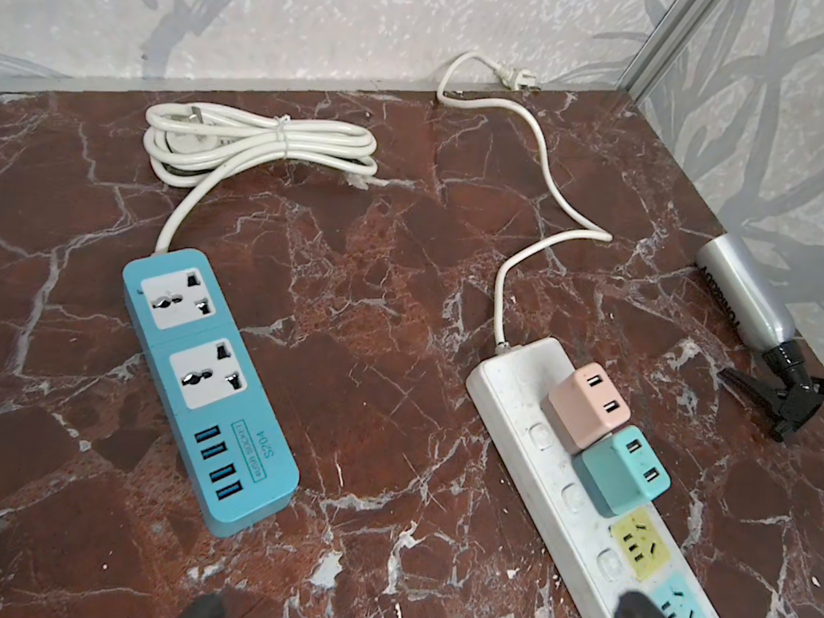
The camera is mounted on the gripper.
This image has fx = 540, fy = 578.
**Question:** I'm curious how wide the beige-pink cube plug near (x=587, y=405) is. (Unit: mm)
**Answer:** approximately 45 millimeters

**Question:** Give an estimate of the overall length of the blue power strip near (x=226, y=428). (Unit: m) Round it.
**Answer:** approximately 0.16 meters

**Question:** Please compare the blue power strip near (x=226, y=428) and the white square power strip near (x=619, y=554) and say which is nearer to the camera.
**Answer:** the blue power strip

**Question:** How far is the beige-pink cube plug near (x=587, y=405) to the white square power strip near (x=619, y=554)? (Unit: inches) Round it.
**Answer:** approximately 4 inches

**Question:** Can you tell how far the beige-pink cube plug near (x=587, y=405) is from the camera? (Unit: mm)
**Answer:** approximately 341 millimeters

